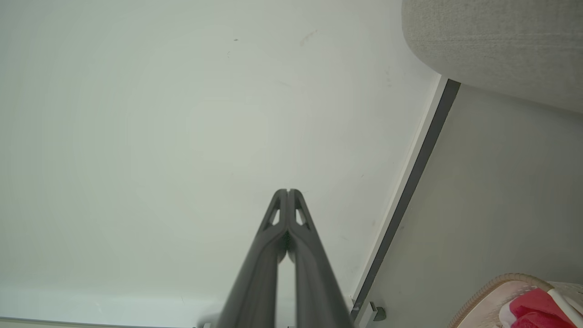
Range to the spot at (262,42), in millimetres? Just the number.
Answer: 513
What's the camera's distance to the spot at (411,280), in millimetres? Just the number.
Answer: 737
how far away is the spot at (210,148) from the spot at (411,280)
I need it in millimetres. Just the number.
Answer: 779
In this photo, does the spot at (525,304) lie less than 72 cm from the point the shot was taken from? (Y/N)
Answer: Y.
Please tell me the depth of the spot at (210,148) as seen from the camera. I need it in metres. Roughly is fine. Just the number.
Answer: 0.64
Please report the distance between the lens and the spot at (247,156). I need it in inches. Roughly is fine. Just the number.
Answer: 26
